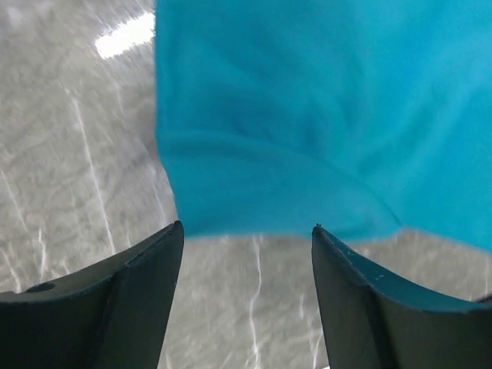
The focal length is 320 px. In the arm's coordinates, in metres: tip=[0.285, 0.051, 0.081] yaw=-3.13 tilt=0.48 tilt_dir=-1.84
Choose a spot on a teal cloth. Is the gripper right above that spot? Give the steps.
Teal cloth: pixel (362, 117)
Going straight down, the gripper lands at: (236, 178)
Gap right in the picture ≈ 0.083 m
Gap up in the picture ≈ 0.040 m
Picture right, in the arm's axes = (cos(yaw), sin(yaw)) = (cos(-3.13), sin(-3.13)) = (-1.000, -0.012)
Picture up, in the arm's axes = (-sin(yaw), cos(yaw)) = (0.012, -1.000)
Move = gap right × picture right + gap up × picture up = 0.083 × (-1.000, -0.012) + 0.040 × (0.012, -1.000) = (-0.083, -0.041) m
Target = tip + move = (0.285, 0.051) + (-0.083, -0.041) = (0.202, 0.010) m
Length of the move = √((-0.083)² + (-0.041)²) = 0.093 m
Lined up (within 0.02 m)? 0.093 ≥ 0.02, so no
